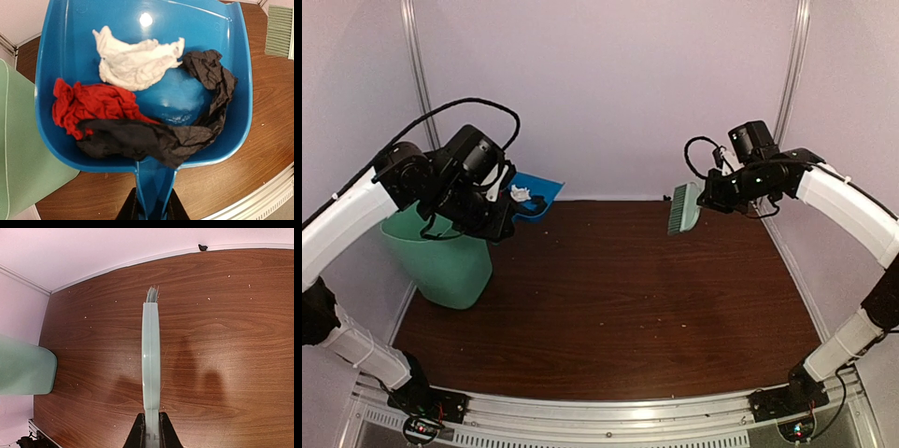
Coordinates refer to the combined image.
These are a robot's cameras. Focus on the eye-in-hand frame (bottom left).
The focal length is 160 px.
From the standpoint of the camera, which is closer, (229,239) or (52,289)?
(229,239)

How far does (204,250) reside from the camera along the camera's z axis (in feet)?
1.30

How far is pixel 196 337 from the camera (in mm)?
347

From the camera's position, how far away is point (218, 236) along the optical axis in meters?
0.35

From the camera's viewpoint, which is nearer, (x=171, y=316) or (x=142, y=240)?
(x=171, y=316)

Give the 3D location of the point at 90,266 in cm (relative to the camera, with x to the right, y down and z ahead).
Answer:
(-23.1, -28.0, 54.4)

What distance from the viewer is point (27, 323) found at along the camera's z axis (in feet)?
2.06

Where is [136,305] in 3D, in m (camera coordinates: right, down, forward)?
(-0.037, -0.091, 0.440)

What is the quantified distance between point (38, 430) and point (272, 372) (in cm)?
93.4

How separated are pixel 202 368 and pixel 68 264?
608mm

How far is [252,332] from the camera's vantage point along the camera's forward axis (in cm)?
29.4

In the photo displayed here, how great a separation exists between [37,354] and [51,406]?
8.93 inches

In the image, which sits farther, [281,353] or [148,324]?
[281,353]

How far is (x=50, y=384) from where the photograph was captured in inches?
20.20

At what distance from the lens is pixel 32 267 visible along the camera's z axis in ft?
1.70

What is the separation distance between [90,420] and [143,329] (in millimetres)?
459

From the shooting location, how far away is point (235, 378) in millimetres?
289
